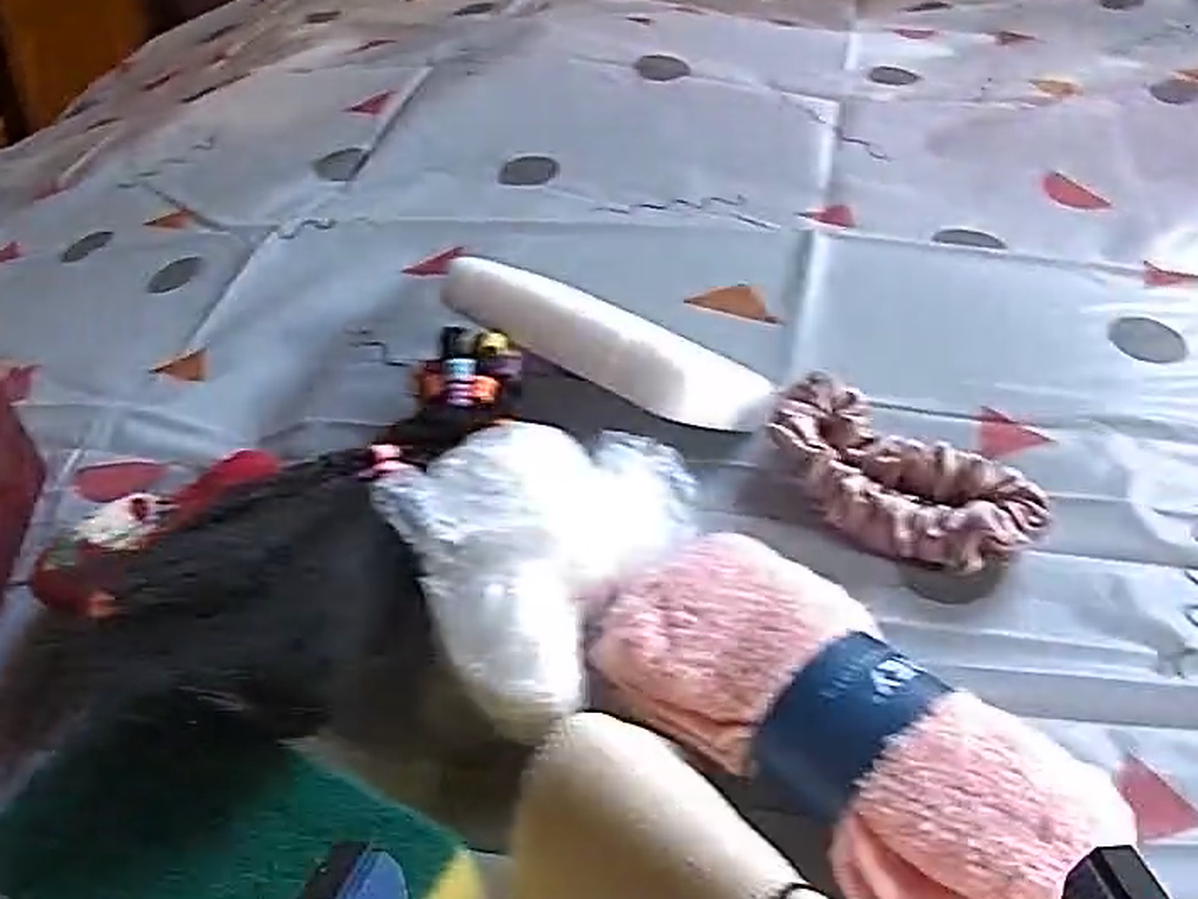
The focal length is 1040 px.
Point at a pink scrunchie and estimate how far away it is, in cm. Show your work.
Pixel: (907, 485)
Edges: (770, 425), (1019, 551)
Size in the image = √((1019 − 770)² + (551 − 425)²) = 279 px
Physical size ≈ 7.9 cm
Distance from the camera = focal length × physical size / size in the image = 1040 × 7.9 / 279 = 29.4 cm
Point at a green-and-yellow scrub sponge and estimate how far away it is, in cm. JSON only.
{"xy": [197, 847], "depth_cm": 18.8}
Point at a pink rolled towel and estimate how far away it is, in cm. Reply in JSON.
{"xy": [875, 747], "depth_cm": 20.5}
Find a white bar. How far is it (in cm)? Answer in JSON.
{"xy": [586, 347], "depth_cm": 28.5}
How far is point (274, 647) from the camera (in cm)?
18.9
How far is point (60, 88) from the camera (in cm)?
103.8
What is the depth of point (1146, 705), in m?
0.248
